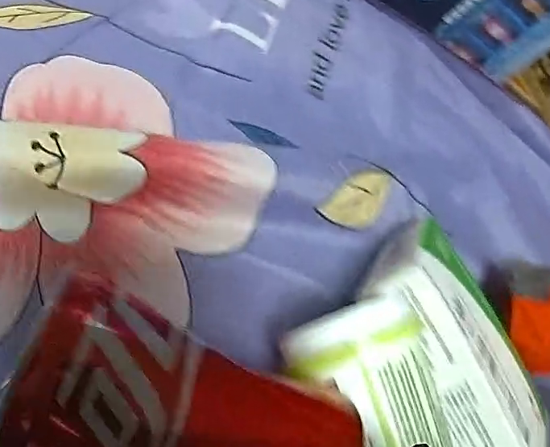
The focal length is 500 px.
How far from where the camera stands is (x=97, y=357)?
96 millimetres

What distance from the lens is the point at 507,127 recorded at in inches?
15.50

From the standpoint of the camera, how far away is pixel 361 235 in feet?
0.814

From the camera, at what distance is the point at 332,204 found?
0.229 meters

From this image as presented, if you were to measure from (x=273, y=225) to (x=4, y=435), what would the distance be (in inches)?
5.93

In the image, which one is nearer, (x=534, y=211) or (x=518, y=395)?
(x=518, y=395)

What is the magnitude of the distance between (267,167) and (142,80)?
76 mm

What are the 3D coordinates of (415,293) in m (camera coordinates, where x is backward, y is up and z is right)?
(-0.192, -0.026, 0.057)

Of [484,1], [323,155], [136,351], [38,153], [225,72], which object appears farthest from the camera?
[484,1]

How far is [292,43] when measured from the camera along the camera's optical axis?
285mm

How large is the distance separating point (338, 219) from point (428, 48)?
0.611 feet

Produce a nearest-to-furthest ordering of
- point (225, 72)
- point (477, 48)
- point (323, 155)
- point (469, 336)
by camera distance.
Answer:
1. point (469, 336)
2. point (323, 155)
3. point (225, 72)
4. point (477, 48)

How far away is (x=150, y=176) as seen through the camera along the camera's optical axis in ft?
0.578

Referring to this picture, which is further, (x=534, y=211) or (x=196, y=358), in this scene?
(x=534, y=211)

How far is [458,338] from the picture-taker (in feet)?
0.637

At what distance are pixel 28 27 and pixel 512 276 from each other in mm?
289

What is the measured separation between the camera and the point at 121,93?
21.2 cm

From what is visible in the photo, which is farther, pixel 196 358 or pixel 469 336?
pixel 469 336

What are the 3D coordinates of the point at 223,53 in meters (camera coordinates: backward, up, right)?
(-0.264, 0.095, -0.026)

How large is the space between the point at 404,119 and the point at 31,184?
0.833ft

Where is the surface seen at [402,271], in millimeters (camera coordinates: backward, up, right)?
(-196, -18, 52)

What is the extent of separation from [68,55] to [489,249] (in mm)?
290

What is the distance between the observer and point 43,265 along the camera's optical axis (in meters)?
0.155
